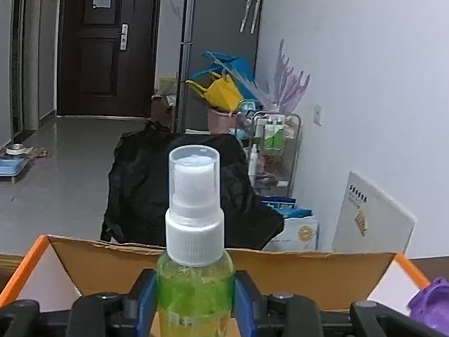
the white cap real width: 2 centimeters
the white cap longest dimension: 4 centimeters
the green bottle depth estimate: 13 centimeters
